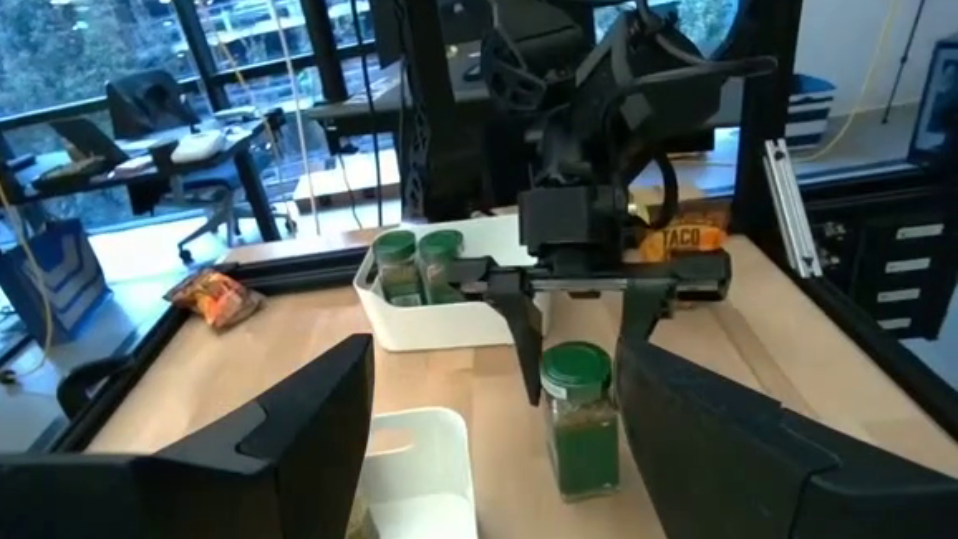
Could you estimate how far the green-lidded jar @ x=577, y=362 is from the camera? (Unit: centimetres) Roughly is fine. 34 centimetres
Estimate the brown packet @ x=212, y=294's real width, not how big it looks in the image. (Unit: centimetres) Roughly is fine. 6 centimetres
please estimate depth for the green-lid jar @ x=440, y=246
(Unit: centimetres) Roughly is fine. 52 centimetres
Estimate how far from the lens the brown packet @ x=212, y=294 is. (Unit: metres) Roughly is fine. 0.70 metres
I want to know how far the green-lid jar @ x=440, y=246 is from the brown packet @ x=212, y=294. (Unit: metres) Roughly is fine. 0.35 metres
